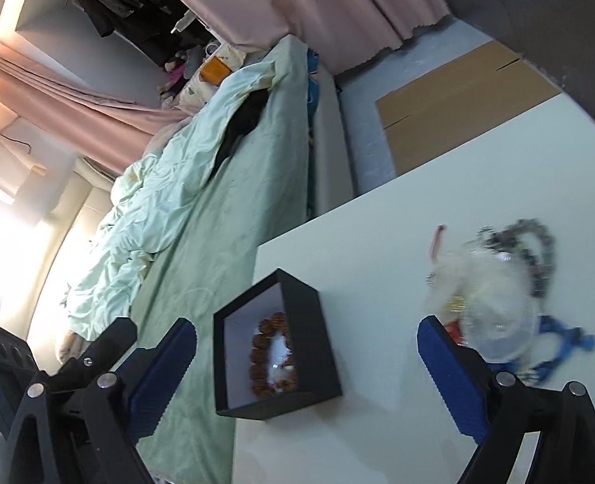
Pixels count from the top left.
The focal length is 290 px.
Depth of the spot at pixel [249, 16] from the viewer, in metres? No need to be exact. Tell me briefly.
Somewhere near 1.12 m.

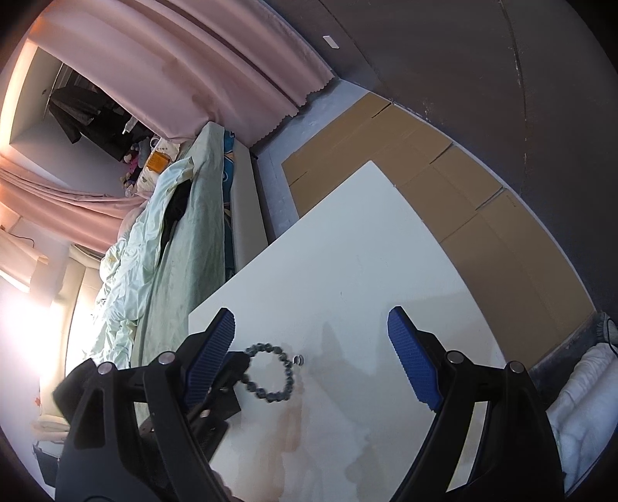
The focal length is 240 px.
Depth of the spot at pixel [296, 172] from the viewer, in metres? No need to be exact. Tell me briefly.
Somewhere near 1.22 m.

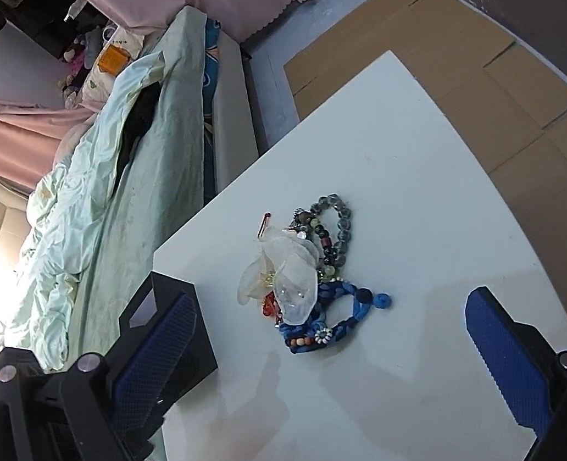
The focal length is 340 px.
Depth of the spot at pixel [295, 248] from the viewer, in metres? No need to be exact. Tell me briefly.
Somewhere near 0.28 m.

